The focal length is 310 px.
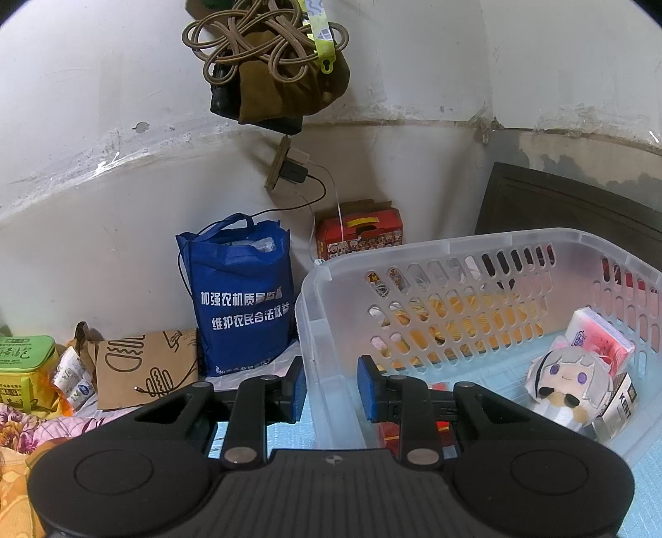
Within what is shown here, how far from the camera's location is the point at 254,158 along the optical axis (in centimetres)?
69.5

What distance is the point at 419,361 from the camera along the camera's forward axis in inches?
9.55

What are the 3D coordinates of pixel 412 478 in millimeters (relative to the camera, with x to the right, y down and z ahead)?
(16, 37, 52)

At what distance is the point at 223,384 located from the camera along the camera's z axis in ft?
2.323

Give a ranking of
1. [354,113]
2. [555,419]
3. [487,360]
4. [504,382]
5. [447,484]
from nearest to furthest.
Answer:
[447,484] < [555,419] < [504,382] < [487,360] < [354,113]

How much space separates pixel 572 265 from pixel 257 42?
22.90 inches

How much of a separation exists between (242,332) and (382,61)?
33.49 inches

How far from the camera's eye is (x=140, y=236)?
0.646m

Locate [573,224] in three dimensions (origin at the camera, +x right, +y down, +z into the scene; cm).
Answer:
(76.9, -21.4, 73.4)

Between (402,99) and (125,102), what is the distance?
0.769m

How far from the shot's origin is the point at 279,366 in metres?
0.752

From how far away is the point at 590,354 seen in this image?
0.169 m

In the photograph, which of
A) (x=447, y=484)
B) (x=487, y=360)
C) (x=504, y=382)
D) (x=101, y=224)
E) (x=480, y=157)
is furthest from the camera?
(x=480, y=157)

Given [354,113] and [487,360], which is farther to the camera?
[354,113]

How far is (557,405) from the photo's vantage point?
0.509 feet

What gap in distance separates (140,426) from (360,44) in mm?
959

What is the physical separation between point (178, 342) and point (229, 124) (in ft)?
1.869

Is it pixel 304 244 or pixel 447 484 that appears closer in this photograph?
pixel 447 484

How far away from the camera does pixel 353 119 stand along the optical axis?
0.761 meters

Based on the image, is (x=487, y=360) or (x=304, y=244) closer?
(x=487, y=360)

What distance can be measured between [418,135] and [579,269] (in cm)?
79.0

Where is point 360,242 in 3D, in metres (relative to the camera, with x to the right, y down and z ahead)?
(0.086, -0.141, 0.867)

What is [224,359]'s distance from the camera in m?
0.715
